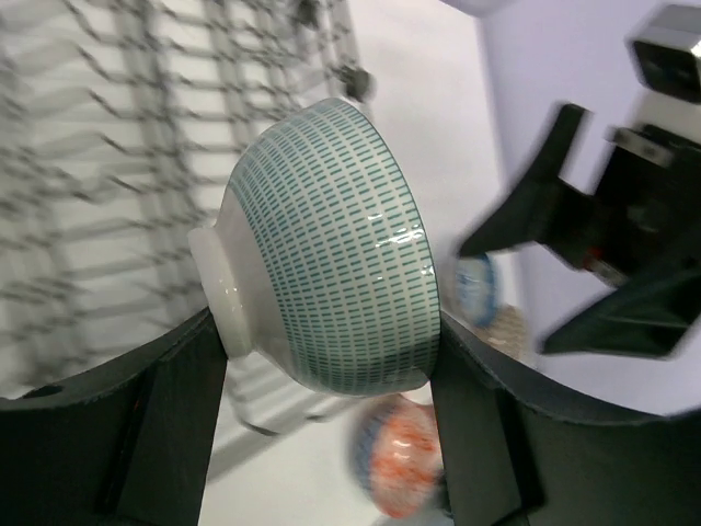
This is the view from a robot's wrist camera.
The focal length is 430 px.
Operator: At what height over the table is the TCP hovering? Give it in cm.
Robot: approximately 24.3 cm
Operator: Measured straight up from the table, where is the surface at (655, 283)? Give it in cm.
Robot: approximately 31.4 cm
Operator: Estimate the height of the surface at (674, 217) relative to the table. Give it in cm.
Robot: approximately 31.9 cm
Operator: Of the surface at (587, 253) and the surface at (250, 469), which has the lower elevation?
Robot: the surface at (250, 469)
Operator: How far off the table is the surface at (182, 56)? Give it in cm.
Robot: approximately 0.0 cm
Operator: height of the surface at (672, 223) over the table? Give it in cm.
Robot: approximately 31.8 cm
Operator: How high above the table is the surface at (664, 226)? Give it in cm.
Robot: approximately 31.4 cm
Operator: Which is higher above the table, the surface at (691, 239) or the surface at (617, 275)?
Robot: the surface at (691, 239)
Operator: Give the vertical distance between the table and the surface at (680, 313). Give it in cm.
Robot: approximately 31.9 cm
